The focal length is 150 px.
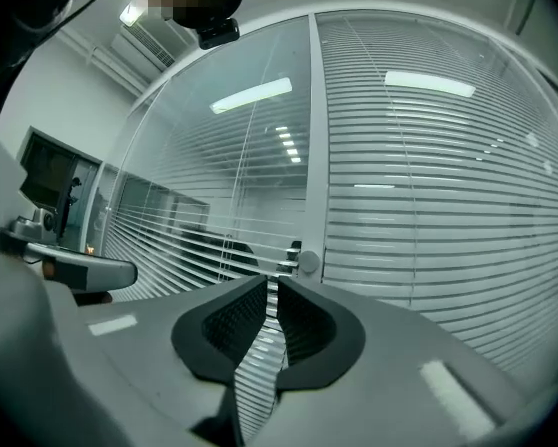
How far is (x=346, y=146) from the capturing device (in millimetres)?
230

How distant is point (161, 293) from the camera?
0.34 m

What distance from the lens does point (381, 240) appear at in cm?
19.7

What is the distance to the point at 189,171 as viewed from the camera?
14.52 inches

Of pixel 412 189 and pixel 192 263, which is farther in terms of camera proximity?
pixel 192 263

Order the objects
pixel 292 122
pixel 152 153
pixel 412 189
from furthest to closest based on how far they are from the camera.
1. pixel 152 153
2. pixel 292 122
3. pixel 412 189

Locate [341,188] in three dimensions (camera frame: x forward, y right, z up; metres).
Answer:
(0.226, 0.100, 0.055)

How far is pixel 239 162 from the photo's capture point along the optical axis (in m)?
0.31

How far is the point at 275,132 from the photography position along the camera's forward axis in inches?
11.43

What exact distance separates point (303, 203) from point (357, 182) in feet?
0.31

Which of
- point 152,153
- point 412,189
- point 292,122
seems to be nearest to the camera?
point 412,189

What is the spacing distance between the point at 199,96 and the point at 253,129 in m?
0.40

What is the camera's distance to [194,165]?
0.36 metres

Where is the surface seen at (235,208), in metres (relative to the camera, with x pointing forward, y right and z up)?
(0.299, -0.089, 0.030)

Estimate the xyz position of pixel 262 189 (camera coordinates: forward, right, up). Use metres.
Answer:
(0.283, -0.032, 0.065)

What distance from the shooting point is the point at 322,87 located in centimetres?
24.4

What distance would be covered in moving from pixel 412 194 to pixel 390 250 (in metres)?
0.09

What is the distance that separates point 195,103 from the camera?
433 mm

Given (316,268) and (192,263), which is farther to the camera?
(192,263)

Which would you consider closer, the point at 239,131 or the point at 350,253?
the point at 350,253

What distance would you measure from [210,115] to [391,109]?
0.49 metres

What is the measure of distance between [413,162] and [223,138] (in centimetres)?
41.9

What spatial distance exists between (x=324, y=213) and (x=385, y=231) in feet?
0.31
